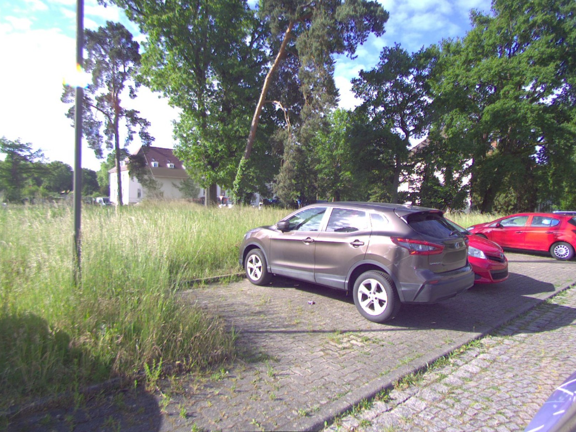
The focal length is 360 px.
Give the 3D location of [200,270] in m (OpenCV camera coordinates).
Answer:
(-1.77, 1.05, 7.17)

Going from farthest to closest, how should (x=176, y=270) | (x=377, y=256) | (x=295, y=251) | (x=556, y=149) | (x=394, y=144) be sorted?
(x=556, y=149), (x=394, y=144), (x=176, y=270), (x=295, y=251), (x=377, y=256)

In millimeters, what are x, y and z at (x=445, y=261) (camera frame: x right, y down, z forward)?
(2077, 579, 4754)

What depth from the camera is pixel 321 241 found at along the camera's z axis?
560cm

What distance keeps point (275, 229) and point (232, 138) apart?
95.3 ft

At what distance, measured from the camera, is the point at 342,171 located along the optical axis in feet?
187

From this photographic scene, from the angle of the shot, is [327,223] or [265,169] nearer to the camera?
[327,223]

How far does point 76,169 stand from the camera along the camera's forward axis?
4.00 m

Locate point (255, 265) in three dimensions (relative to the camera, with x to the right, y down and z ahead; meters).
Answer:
(-0.62, 0.92, 6.85)

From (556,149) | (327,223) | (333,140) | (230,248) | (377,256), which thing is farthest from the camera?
(333,140)

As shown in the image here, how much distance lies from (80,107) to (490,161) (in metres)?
42.2

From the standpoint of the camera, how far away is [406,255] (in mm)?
4576

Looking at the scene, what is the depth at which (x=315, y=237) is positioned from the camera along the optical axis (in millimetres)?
5636

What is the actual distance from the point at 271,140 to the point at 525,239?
19875 mm

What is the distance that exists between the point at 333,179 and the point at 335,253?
54.8m

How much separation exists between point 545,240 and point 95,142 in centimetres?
4421

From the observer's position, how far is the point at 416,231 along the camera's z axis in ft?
15.2

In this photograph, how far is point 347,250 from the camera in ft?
17.1

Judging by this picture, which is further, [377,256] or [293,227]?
[293,227]

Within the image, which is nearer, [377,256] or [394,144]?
[377,256]

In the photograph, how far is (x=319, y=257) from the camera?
5627 mm

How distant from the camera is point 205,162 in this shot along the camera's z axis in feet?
107

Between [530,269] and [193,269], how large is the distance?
28.0ft
